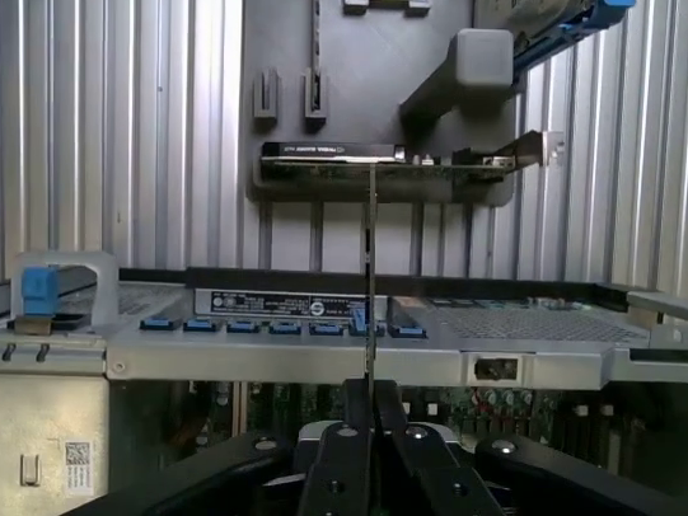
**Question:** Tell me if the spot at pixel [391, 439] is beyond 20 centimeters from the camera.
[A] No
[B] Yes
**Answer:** [A] No

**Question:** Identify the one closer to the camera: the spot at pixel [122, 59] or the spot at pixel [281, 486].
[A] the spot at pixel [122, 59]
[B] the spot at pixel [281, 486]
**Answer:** [B] the spot at pixel [281, 486]

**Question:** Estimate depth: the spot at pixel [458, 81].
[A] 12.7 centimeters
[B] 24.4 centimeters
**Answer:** [B] 24.4 centimeters

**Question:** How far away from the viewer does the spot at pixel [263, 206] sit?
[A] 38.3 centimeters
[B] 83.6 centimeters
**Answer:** [A] 38.3 centimeters

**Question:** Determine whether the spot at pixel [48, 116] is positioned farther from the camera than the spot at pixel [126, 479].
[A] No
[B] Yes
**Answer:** [B] Yes

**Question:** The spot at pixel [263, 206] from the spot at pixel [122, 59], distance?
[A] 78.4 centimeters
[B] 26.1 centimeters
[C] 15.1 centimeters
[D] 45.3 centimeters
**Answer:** [C] 15.1 centimeters

